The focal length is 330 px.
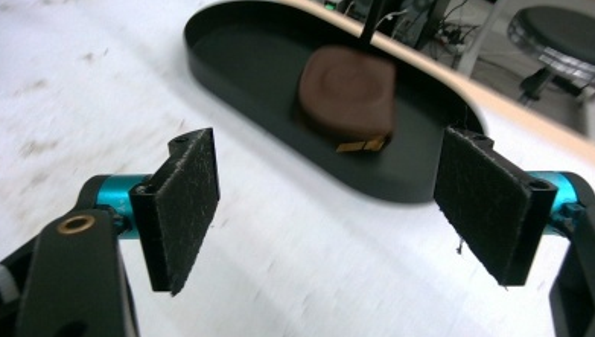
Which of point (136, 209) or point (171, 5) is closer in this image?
point (136, 209)

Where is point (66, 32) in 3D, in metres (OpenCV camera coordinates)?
(-0.231, -0.135, 0.328)

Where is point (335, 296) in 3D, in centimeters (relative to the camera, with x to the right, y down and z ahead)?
(2.3, 7.7, 19.8)

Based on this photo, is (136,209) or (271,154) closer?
(136,209)

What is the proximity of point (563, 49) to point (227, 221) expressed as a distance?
0.924 m

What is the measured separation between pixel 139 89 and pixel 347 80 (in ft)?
0.602

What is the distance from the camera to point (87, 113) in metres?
0.263

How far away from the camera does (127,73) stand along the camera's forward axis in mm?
300

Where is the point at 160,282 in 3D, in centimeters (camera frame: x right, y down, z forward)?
(-3.2, 2.7, 7.8)

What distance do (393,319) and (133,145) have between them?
216 millimetres

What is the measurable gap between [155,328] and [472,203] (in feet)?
0.544

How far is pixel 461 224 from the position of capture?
3.98 inches

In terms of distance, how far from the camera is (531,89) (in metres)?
0.865

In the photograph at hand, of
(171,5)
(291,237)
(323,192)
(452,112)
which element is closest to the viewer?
(291,237)

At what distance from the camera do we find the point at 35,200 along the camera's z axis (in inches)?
8.29

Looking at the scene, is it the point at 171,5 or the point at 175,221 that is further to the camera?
the point at 171,5

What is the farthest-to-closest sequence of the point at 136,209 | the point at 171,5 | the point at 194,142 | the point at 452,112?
the point at 171,5, the point at 452,112, the point at 194,142, the point at 136,209

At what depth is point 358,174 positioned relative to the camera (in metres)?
0.236

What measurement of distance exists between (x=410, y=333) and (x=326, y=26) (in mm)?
303

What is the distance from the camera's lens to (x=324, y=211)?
23.6 centimetres

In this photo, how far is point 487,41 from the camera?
6.132 ft

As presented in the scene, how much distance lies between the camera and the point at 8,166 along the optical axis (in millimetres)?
223

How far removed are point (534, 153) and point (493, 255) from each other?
0.945 ft
